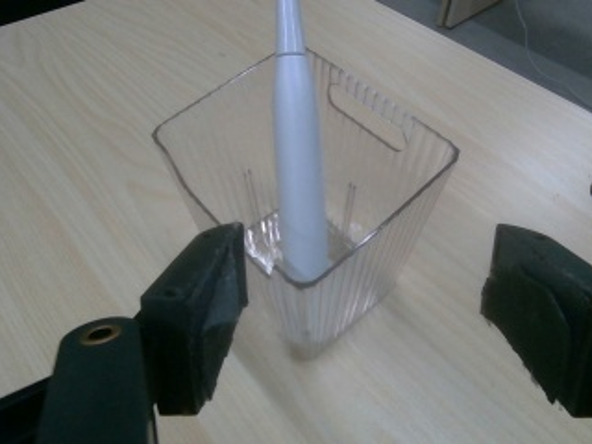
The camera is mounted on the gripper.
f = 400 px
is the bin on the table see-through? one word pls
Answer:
Yes
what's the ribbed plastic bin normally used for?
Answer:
It's used for storing and organizing small items.
Guess how far pixel (30, 226) is from the lens. Give it in mm.
Answer:
The depth is 290 millimeters.
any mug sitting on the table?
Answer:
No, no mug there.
Depth check: is pixel (365, 28) in front of the toothbrush at (300, 185) from the camera's point of view? Yes or no?
Answer:
No.
Estimate how far from the lens pixel (176, 47) is. Give it in mm.
Answer:
Approximately 413 millimeters.
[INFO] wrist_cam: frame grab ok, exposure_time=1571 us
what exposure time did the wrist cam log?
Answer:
The log shows an exposure time of 1571 us.
